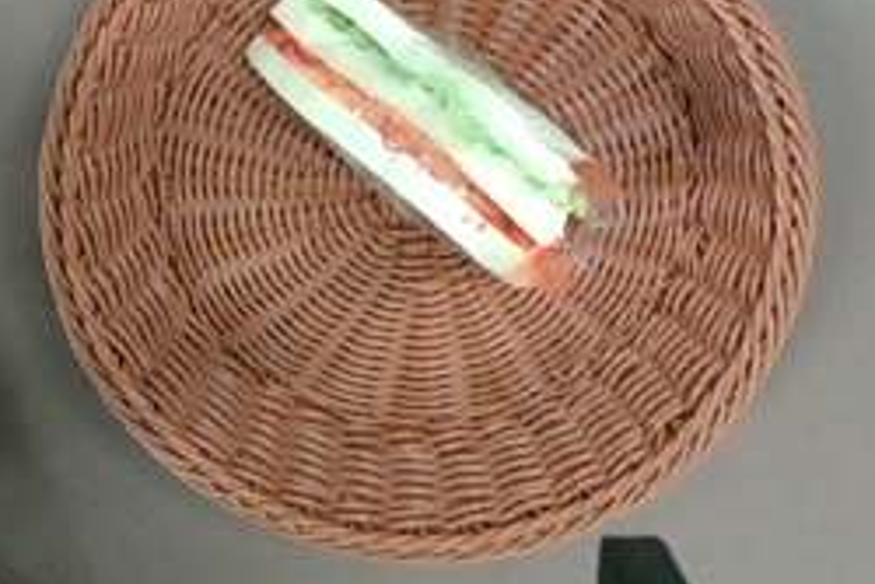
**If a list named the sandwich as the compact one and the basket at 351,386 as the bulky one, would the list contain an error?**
no

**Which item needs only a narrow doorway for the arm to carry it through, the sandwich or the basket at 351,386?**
the sandwich

